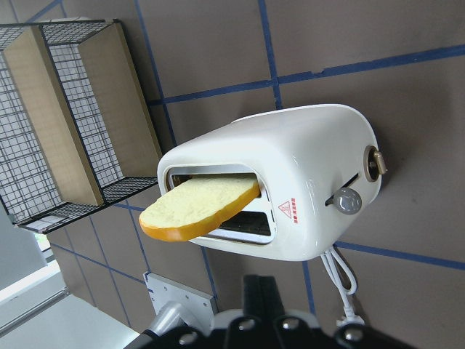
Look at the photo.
Operator: narrower than 1.2 centimetres, the small lever knob seen at (346, 199)?
Robot: No.
